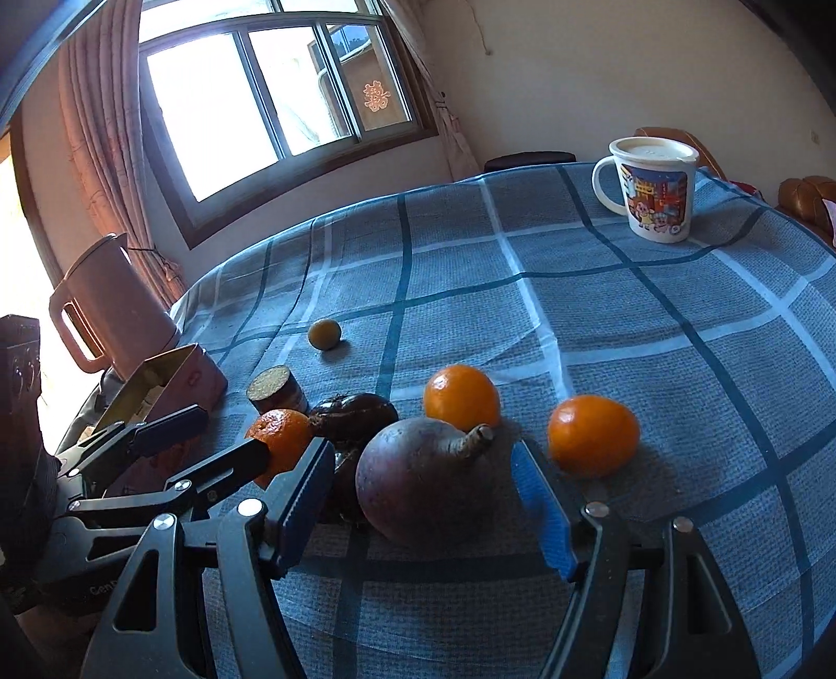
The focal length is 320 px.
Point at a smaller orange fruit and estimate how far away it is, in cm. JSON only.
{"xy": [460, 395], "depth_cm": 13.9}
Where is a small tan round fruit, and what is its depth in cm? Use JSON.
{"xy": [323, 336], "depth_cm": 24.6}
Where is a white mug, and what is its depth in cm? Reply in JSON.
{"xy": [657, 168], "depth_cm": 18.8}
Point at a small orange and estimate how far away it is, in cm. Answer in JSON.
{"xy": [593, 432], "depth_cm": 10.5}
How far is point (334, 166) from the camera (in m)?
1.37
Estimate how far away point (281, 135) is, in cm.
113.4
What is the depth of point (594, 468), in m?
0.11
